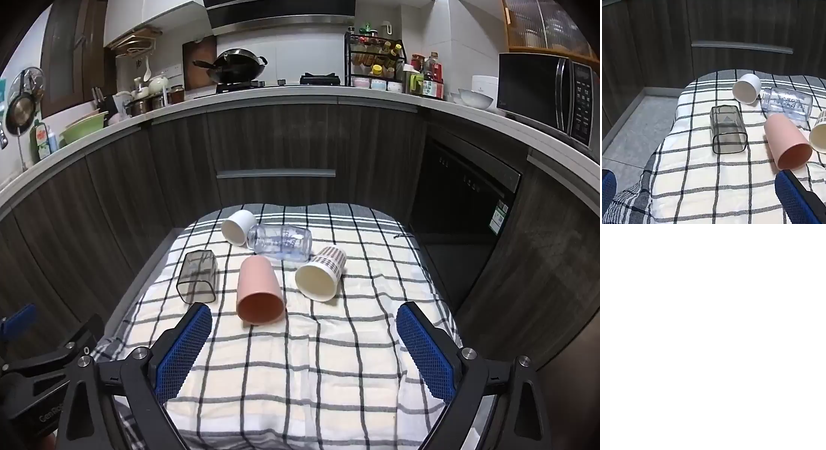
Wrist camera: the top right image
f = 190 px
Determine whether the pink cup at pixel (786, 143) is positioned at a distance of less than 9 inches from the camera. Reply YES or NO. NO
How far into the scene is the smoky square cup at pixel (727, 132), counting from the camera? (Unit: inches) 16.4
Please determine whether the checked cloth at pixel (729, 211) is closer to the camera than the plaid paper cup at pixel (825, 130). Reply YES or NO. YES
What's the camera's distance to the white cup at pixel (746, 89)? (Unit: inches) 19.1
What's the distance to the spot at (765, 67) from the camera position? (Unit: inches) 42.9
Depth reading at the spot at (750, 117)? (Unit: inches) 18.5
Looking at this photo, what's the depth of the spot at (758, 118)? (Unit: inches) 18.3
